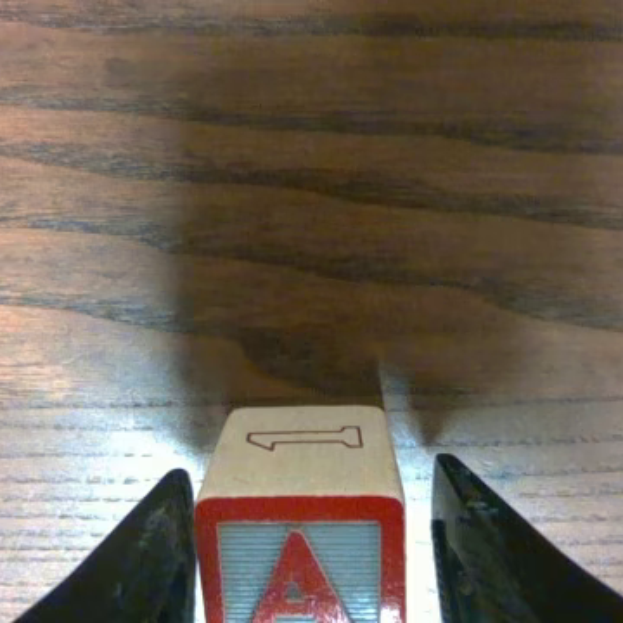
Prompt: Robot, is the cube at (298, 526) under 2 inches from your finger tips?
Response: Yes

